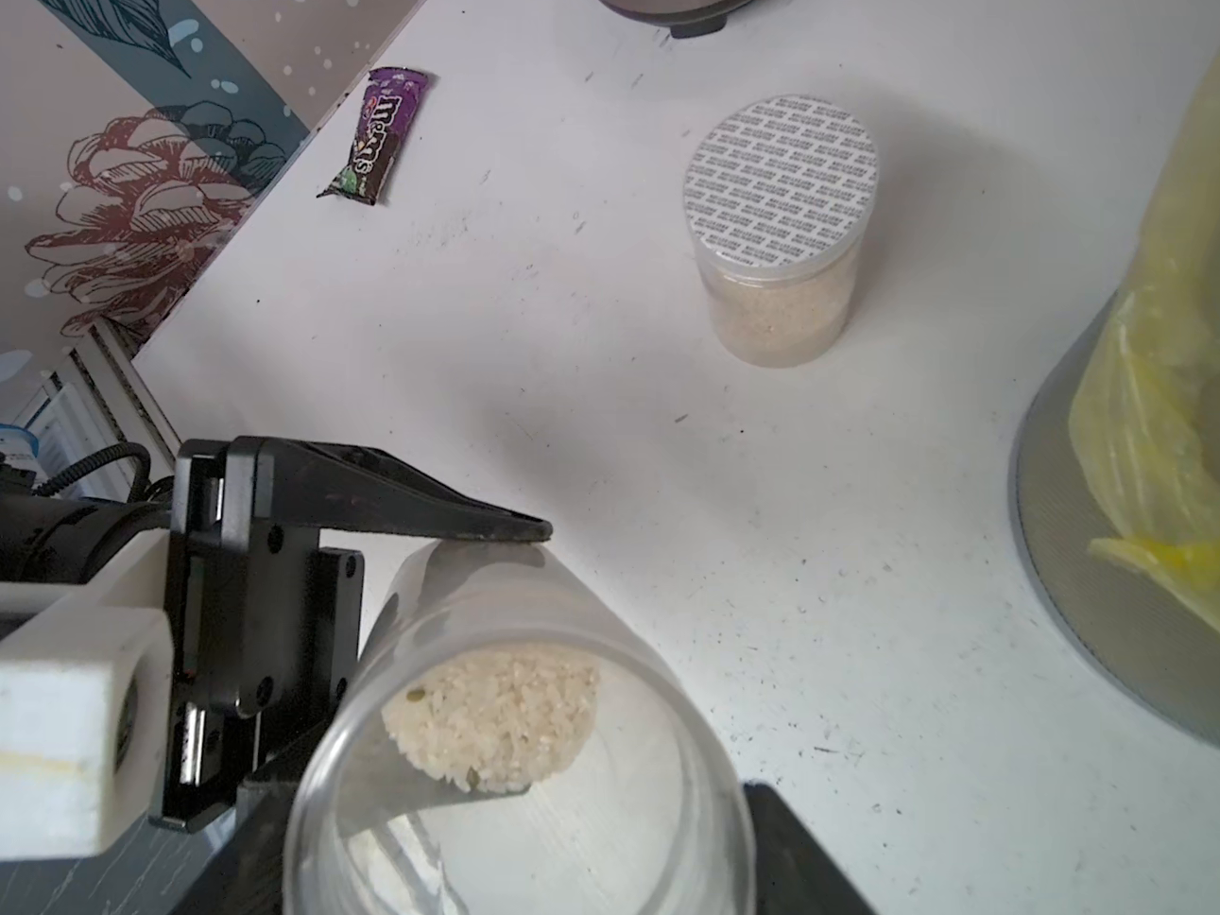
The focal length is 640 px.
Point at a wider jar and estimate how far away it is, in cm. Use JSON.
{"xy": [781, 181], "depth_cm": 29.1}
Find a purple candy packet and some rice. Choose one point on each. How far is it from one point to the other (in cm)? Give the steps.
Purple candy packet: at (396, 86), depth ≈ 54.6 cm
Rice: at (490, 724), depth ≈ 16.2 cm
Difference across the image ≈ 37.2 cm
Depth difference = 54.6 − 16.2 = 38.4 cm
Total distance = √(difference across the image² + depth difference²) = √(37.2² + 38.4²) = 53.5 cm
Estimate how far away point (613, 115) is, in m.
0.481
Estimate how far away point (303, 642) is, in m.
0.203
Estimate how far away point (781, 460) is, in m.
0.378
